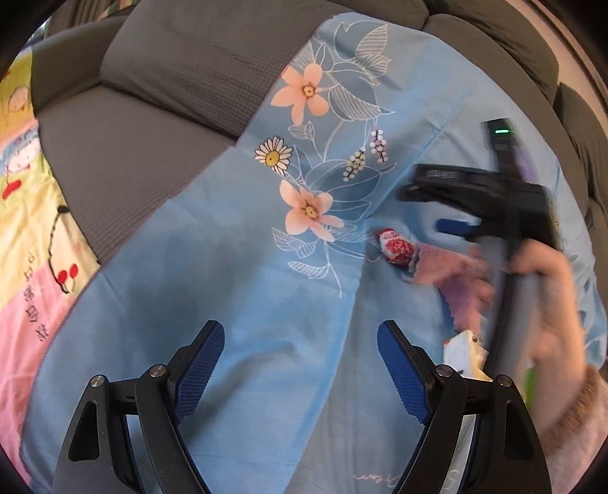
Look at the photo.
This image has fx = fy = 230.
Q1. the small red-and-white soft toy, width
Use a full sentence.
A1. A grasp on the small red-and-white soft toy requires a jaw opening of about 3.9 centimeters.

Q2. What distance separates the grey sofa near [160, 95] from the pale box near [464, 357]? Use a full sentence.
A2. The grey sofa and the pale box are 61.6 centimeters apart.

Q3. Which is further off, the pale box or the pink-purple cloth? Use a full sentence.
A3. Of the pale box and the pink-purple cloth, the more distant from the viewpoint is the pink-purple cloth.

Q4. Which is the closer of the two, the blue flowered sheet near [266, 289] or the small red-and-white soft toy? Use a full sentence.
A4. Between the blue flowered sheet and the small red-and-white soft toy, the one that comes first in depth is the blue flowered sheet.

